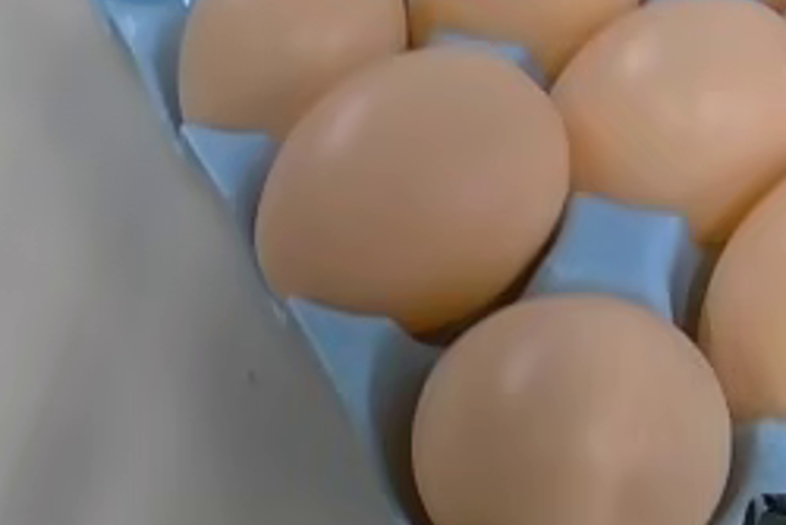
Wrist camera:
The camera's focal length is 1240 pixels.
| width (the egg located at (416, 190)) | 2 in. |
